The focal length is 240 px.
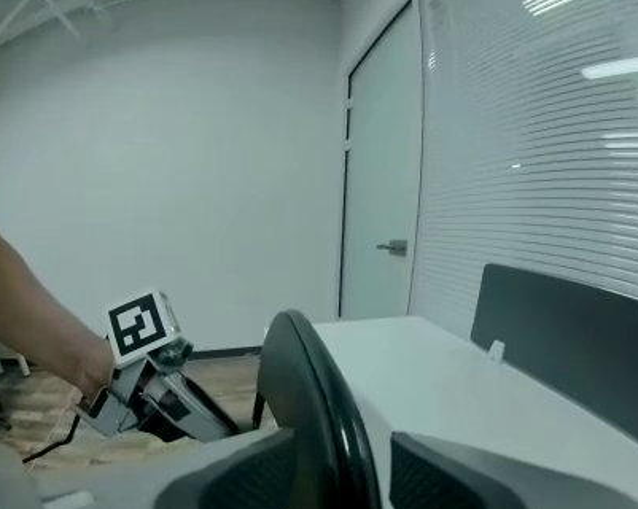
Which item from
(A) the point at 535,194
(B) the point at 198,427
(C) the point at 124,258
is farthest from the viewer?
(C) the point at 124,258

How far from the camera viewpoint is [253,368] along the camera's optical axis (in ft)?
5.762

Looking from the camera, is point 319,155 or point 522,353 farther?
point 319,155

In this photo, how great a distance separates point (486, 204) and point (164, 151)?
6.702ft

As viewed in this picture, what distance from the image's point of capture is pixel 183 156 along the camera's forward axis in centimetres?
170.6

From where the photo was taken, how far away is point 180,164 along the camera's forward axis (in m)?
1.704

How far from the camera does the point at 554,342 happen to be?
34.1 centimetres

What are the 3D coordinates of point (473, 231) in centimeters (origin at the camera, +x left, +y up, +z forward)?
(-46.5, 8.9, 65.7)

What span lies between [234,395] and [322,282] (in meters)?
1.082

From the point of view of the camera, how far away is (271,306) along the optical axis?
6.189 ft

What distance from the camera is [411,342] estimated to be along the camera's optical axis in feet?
2.043

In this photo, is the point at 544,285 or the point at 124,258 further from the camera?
the point at 124,258

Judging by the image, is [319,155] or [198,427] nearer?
[198,427]

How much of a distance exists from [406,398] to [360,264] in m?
1.196

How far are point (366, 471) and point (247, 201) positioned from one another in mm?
1887

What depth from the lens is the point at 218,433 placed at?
0.207 m

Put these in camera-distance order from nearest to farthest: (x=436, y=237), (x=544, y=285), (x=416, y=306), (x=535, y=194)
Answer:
1. (x=544, y=285)
2. (x=535, y=194)
3. (x=436, y=237)
4. (x=416, y=306)

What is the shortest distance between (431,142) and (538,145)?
0.463 meters

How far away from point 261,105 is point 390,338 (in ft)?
6.411

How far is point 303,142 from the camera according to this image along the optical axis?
188.0cm

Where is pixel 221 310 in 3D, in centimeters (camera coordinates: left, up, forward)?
(77.8, -42.2, 181.4)

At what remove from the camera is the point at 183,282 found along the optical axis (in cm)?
174.4

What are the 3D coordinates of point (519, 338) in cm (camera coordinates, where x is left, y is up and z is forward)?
(-47.6, -17.5, 42.9)
